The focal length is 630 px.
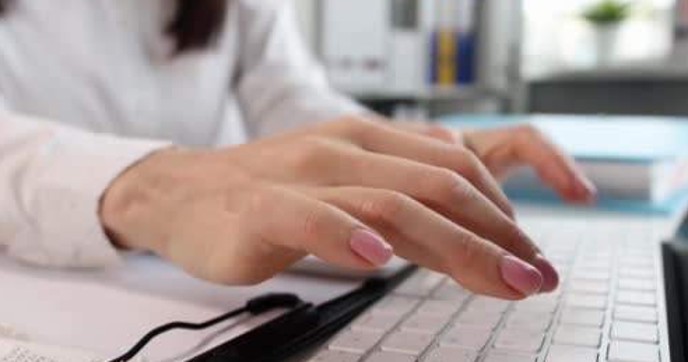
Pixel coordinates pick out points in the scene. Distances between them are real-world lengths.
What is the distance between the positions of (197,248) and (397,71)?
1.51m

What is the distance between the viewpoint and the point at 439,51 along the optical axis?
1.91 meters

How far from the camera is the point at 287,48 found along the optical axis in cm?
94

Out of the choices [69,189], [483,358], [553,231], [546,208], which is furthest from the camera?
[546,208]

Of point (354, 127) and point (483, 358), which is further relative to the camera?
point (354, 127)

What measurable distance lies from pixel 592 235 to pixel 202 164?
32 cm

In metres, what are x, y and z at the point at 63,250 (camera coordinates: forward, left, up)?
(0.43, 0.19, -0.05)

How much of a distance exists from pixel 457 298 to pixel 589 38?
6.14 ft

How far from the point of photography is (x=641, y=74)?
5.71ft

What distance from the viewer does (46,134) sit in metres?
0.46

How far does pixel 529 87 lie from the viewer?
2.01 m

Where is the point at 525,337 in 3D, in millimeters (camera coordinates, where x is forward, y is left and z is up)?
(287, -82, -71)

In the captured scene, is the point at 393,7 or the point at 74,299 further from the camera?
the point at 393,7

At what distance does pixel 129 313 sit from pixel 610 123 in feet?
2.91

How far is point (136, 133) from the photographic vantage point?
2.71ft

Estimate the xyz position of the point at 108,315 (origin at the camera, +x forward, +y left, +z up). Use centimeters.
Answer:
(34, 12, -7)

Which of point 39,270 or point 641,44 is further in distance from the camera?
point 641,44

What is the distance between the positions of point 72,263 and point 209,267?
14 centimetres

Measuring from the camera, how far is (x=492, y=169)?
582 mm

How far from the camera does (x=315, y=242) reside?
29 centimetres

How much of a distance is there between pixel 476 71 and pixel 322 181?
177 cm

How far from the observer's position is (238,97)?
956mm

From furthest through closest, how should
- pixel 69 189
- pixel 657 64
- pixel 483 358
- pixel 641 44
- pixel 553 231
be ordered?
pixel 641 44
pixel 657 64
pixel 553 231
pixel 69 189
pixel 483 358
